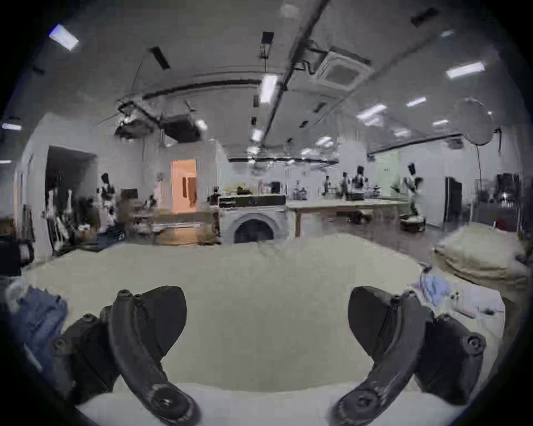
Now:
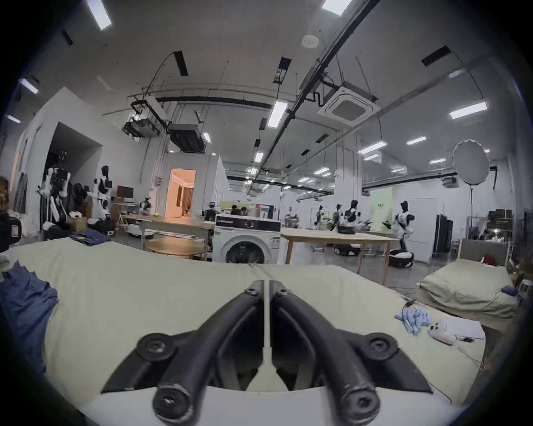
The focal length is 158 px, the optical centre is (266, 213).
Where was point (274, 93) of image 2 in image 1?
[262, 68]
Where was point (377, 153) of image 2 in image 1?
[378, 117]
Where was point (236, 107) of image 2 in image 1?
[225, 89]
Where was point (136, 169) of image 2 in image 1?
[137, 170]
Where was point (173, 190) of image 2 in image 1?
[177, 183]
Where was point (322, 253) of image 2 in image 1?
[333, 223]
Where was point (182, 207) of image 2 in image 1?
[189, 197]
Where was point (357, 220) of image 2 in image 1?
[365, 186]
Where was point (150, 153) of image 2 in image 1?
[147, 151]
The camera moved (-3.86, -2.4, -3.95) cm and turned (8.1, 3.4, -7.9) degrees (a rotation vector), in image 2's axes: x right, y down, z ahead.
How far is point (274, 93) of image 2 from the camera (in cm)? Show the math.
Same point in image 1: (262, 68)
Lens distortion: too large to triangulate
Depth by eye ≈ 409.5 cm
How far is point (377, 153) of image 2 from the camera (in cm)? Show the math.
Same point in image 1: (378, 117)
Lens distortion: too large to triangulate
Depth by eye ≈ 667.5 cm
